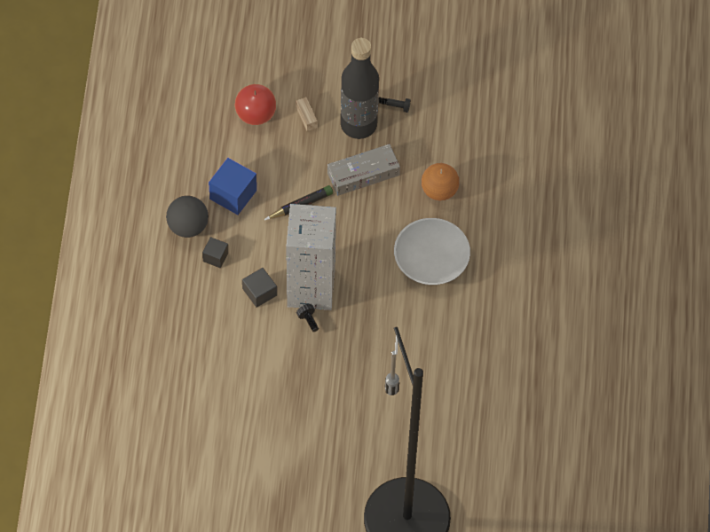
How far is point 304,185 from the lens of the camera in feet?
14.978

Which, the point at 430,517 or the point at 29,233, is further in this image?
the point at 29,233

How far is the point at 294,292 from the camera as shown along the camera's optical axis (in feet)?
14.482

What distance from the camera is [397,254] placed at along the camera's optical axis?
448.1 centimetres

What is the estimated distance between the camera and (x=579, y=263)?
4505mm

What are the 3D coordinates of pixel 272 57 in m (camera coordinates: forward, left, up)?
(4.680, 0.136, 0.343)

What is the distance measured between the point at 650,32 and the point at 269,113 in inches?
25.83

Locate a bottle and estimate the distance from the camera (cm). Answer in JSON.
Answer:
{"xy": [359, 92], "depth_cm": 448.5}

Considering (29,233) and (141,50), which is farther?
(29,233)

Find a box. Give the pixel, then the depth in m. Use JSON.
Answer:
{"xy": [311, 256], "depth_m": 4.309}

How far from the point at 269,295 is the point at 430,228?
28.3cm

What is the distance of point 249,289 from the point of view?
14.558ft

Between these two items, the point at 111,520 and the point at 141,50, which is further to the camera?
the point at 141,50

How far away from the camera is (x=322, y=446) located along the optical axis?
4.348 meters

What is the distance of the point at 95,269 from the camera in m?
4.488

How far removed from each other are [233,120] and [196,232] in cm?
23.7

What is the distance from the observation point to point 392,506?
4.287m

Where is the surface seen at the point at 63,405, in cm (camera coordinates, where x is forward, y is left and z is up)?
(437.4, 44.7, -21.4)

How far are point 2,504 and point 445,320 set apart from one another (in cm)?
108.9
